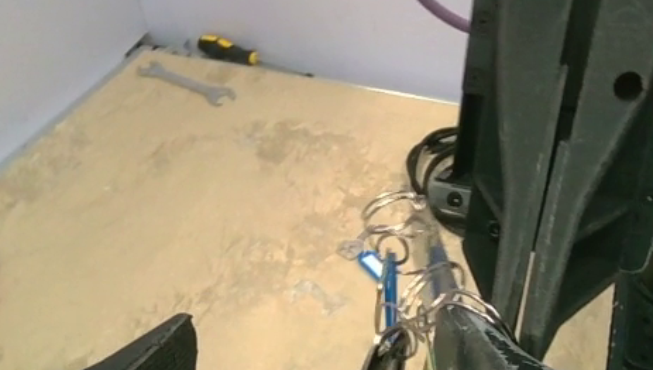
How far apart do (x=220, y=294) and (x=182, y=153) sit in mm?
233

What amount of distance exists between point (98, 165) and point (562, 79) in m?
0.676

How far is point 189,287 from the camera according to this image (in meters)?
0.595

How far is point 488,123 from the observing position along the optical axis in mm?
196

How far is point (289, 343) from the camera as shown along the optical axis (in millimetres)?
538

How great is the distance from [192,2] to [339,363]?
63.8cm

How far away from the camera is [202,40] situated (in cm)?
95.0

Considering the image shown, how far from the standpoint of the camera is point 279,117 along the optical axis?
0.797 meters

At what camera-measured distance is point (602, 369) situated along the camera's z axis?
19.52 inches

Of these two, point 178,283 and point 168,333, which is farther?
point 178,283

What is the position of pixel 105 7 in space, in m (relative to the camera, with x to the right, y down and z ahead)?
(-0.321, -0.256, 0.911)

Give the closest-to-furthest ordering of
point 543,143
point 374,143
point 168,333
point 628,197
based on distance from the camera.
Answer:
point 168,333 < point 543,143 < point 628,197 < point 374,143

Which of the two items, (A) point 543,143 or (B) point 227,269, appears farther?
(B) point 227,269

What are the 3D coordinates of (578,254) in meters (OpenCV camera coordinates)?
(0.077, 0.021, 0.180)

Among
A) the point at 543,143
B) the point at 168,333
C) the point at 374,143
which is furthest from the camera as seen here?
the point at 374,143

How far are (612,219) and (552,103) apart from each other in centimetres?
4.7

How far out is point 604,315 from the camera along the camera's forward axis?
21.11 inches

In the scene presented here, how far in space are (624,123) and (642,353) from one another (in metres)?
0.425

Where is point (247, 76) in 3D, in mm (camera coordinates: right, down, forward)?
(-110, -152, 878)

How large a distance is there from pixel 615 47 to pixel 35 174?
722mm

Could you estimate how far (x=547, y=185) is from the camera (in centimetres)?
15.4

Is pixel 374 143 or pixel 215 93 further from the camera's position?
pixel 215 93

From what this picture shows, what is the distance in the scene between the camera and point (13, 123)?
799mm
